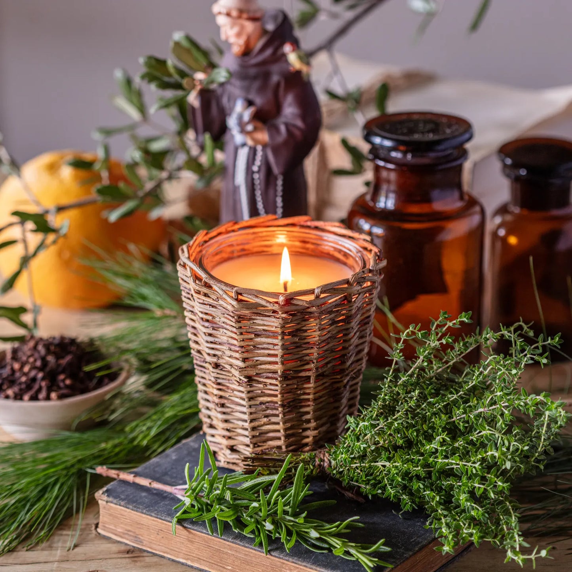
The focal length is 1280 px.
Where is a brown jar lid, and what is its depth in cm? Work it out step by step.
Position in the image: (417, 132)
Edge pixels: (363, 131), (472, 132)
Size in the image = √((472 − 363)² + (132 − 131)²) = 109 px
Physical size ≈ 6.5 cm
Depth = focal length × physical size / size in the image = 1280 × 6.5 / 109 = 76.3 cm
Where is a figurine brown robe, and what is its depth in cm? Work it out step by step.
Position in the image: (281, 120)
Edge pixels: (260, 214), (268, 10)
Size in the image = √((268 − 260)² + (214 − 10)²) = 204 px
Physical size ≈ 12.6 cm
Depth = focal length × physical size / size in the image = 1280 × 12.6 / 204 = 79.1 cm
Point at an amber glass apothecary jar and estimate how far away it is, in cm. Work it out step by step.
Position in the image: (422, 222)
Edge pixels: (412, 354), (417, 113)
Size in the image = √((417 − 412)² + (354 − 113)²) = 241 px
Physical size ≈ 14.7 cm
Depth = focal length × physical size / size in the image = 1280 × 14.7 / 241 = 78.1 cm
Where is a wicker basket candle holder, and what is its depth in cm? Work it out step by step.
Position in the image: (278, 333)
Edge pixels: (261, 461), (291, 218)
Size in the image = √((291 − 261)² + (461 − 218)²) = 245 px
Physical size ≈ 12.5 cm
Depth = focal length × physical size / size in the image = 1280 × 12.5 / 245 = 65.3 cm
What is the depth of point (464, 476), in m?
0.598
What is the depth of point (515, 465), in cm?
59.8
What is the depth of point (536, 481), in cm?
71.2
